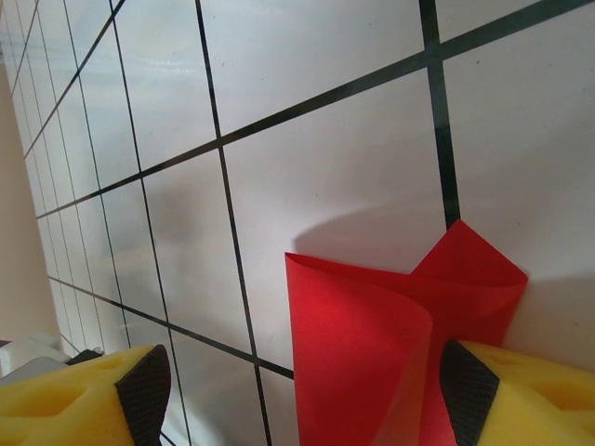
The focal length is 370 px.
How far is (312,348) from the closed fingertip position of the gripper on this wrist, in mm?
36

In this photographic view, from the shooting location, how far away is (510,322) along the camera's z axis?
3.30 inches

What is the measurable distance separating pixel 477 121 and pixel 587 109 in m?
0.02

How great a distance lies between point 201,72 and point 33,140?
0.47 metres

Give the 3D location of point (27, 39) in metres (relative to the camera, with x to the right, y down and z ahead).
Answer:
(-0.315, -0.219, 0.426)

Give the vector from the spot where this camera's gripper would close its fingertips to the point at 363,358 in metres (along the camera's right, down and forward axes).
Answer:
(0.018, 0.006, 0.019)

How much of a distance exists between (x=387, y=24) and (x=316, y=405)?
123mm

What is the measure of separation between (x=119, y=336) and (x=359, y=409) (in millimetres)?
293

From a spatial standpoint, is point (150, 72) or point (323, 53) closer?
point (323, 53)

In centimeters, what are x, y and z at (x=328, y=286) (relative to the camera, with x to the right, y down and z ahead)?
(1.0, 1.9, 11.7)

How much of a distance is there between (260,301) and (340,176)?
71 mm

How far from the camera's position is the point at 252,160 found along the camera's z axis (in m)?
0.14

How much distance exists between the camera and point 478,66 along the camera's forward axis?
0.08 meters

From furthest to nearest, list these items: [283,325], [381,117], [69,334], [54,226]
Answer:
[69,334]
[54,226]
[283,325]
[381,117]

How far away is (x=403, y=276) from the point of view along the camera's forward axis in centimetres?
10.0

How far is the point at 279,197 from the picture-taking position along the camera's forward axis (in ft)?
0.45

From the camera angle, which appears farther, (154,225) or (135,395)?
(154,225)

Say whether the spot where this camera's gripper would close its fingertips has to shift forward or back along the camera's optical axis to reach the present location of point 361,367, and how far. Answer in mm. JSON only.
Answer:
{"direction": "forward", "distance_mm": 20}

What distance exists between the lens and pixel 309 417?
0.14 m

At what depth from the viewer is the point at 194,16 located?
0.16m

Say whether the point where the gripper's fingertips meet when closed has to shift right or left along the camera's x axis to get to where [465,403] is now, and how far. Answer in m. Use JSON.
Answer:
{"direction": "right", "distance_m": 0.035}

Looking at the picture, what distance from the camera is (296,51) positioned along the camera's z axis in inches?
4.68

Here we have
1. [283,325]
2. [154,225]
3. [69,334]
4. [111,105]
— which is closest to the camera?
[283,325]

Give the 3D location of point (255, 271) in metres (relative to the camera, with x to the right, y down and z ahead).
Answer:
(-0.018, 0.019, 0.157)

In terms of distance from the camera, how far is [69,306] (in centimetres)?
51.5

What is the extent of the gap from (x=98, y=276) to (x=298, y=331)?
303 millimetres

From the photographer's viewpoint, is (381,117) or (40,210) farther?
(40,210)
